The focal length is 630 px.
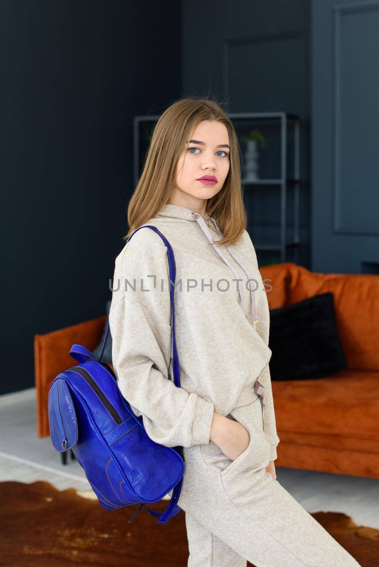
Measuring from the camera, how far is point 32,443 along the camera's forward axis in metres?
3.17

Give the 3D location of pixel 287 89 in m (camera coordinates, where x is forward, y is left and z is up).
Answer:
(4.63, -0.72, 1.42)

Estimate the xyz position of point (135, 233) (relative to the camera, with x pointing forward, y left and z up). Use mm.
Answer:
(1132, 96, 89)

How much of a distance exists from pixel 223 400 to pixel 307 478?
1.72 meters

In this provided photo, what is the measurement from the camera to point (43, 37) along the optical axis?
12.8 feet

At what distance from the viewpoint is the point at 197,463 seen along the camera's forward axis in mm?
1104

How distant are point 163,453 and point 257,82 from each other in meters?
4.09

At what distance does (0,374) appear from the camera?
3848 millimetres

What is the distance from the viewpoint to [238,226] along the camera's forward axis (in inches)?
50.0

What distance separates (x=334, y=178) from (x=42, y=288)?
6.49 ft

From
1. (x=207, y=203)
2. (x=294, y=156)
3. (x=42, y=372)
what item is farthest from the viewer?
(x=294, y=156)

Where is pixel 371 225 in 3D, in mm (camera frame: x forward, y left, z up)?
(3947, -1129, 361)

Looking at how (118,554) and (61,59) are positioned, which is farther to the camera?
(61,59)

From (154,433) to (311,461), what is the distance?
1531 mm

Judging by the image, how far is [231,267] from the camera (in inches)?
47.0

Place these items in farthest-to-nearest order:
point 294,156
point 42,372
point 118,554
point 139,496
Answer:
point 294,156 → point 42,372 → point 118,554 → point 139,496

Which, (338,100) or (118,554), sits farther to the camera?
(338,100)

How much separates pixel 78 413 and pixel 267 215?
3.81 meters

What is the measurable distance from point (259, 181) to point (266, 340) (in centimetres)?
323

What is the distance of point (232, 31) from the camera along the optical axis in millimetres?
4793

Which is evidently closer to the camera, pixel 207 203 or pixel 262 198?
pixel 207 203

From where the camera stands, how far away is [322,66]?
3977mm

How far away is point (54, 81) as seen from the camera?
3998mm
